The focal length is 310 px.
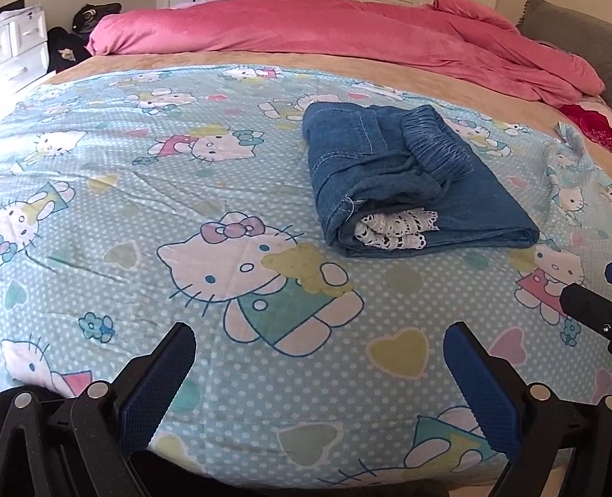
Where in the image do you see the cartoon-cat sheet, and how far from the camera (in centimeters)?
[237,274], 18.9 centimeters

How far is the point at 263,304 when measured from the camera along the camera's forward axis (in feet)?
0.576

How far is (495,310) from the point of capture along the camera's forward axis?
0.580ft

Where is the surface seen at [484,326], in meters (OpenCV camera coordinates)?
(0.114, 0.051, 0.170)

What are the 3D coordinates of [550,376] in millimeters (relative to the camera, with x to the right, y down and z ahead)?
(165, 88, 145)

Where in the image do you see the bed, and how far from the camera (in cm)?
(129,37), 62.1 cm

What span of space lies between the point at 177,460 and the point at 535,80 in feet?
4.221

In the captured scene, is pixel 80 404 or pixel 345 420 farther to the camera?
pixel 345 420

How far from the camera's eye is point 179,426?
0.132 metres

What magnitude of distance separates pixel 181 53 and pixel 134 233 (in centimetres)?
68.7

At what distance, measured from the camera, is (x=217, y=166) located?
0.905ft

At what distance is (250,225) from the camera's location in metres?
0.222

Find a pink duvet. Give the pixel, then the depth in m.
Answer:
(342,33), 0.641 m

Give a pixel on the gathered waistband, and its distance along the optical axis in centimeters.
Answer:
[438,146], 20.2 centimeters

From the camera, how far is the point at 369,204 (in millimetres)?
184

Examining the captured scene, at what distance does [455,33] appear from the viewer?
2.706 ft

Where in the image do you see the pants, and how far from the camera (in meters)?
(410,185), 0.181 meters

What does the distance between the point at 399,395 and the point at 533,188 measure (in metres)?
0.330

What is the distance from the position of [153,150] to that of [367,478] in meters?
0.344

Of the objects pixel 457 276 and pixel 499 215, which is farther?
pixel 499 215

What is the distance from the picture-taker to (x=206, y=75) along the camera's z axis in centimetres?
47.7

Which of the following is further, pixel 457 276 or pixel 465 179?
pixel 465 179
